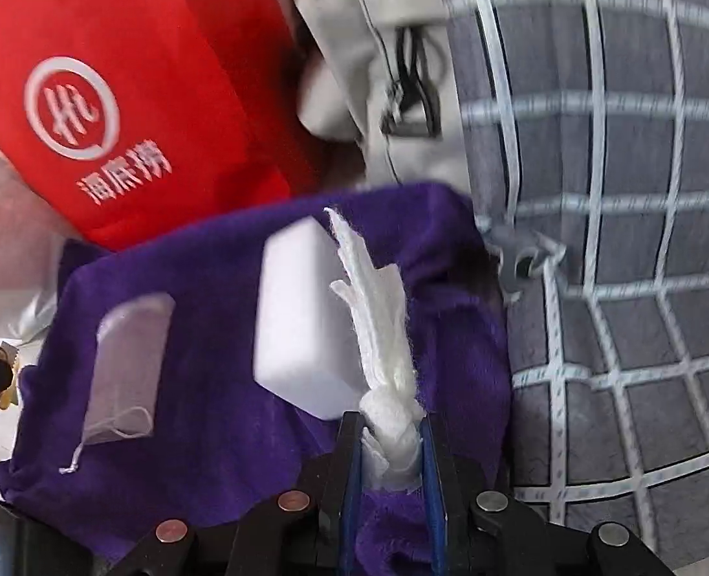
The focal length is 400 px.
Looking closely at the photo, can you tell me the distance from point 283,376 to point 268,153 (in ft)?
0.491

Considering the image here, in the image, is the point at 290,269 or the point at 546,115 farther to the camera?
the point at 290,269

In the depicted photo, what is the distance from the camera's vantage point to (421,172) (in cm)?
21.1

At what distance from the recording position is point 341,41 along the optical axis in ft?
0.616

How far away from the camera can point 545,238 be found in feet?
0.478

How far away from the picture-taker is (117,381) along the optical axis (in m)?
0.241

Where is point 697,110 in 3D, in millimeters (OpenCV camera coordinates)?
(137, -79, 106)

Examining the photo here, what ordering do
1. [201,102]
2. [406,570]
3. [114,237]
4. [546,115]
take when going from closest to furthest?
[406,570] → [546,115] → [201,102] → [114,237]

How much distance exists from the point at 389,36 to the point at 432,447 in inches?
7.43

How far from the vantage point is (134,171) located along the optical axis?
0.241 m

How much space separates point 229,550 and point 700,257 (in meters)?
0.217

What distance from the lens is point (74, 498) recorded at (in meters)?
0.191

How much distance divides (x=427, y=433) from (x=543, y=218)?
9.8 cm

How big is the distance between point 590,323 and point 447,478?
109 millimetres

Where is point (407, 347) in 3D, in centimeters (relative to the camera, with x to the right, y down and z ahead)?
(1.8, 2.0, 13.1)

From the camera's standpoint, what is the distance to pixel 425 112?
18.8 cm

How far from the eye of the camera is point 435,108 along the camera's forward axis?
18.7 centimetres

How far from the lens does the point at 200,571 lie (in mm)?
56

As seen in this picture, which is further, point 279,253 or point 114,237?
point 114,237

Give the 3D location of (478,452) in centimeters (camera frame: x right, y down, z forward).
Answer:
(4.3, 5.7, 12.5)

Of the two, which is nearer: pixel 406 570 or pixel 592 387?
pixel 406 570

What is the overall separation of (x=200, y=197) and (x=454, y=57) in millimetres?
196

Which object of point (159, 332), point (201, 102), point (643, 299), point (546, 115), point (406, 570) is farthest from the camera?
point (159, 332)
